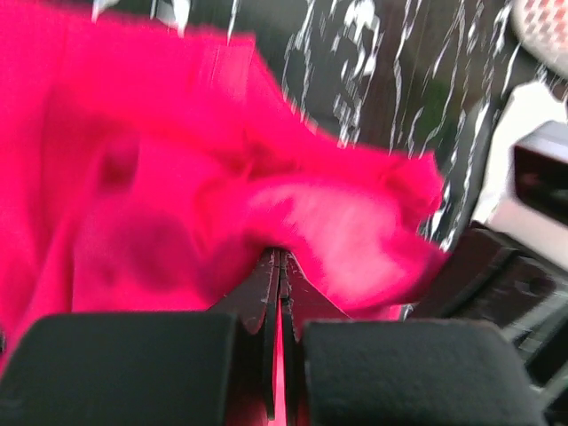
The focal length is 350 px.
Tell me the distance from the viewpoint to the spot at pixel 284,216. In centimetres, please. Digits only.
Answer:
14.8
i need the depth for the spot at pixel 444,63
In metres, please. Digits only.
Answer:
0.274
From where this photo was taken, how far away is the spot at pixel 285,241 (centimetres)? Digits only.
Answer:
14.7
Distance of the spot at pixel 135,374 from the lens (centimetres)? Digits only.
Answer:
3.1
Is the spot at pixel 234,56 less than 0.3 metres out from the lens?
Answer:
yep
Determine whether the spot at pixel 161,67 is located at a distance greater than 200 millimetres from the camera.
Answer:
nope
